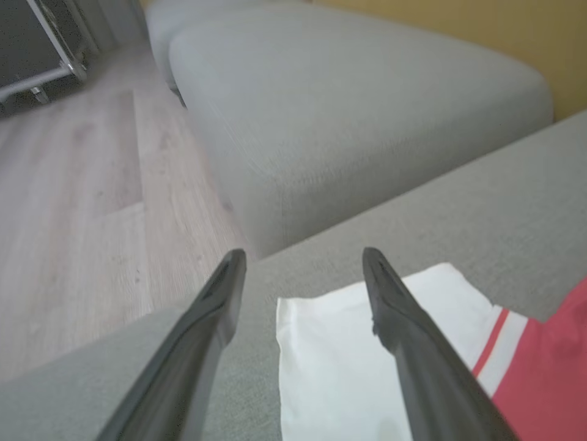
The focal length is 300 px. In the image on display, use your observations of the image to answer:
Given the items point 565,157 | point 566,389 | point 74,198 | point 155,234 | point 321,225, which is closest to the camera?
point 566,389

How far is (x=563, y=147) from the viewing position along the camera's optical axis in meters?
0.304

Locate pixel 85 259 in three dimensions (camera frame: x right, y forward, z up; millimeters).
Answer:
(-580, 832, -108)

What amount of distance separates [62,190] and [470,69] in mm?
1310

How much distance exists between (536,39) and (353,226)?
0.572 m

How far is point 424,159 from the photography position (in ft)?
1.390

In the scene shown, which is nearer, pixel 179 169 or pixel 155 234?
pixel 155 234

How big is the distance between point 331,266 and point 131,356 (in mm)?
166

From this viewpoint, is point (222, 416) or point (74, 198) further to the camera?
point (74, 198)

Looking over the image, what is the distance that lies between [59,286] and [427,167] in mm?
911

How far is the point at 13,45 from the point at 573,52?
94.68 inches

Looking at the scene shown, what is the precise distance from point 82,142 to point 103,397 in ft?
4.980

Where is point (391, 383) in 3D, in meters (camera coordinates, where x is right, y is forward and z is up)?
(0.055, 0.160, -0.091)

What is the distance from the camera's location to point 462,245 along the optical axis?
22.7 cm

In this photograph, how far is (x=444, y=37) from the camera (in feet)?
2.079

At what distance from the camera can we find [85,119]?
5.134ft

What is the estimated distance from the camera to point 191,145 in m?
1.191

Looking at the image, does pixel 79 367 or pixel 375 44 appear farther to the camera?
pixel 375 44

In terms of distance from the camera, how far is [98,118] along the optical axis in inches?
60.89

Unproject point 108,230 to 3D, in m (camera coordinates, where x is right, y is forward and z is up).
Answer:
(-0.556, 0.903, -0.031)

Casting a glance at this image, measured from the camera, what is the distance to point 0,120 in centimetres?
180.8

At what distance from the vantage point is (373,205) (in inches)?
16.27

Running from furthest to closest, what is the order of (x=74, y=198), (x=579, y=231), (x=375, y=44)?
(x=74, y=198), (x=375, y=44), (x=579, y=231)
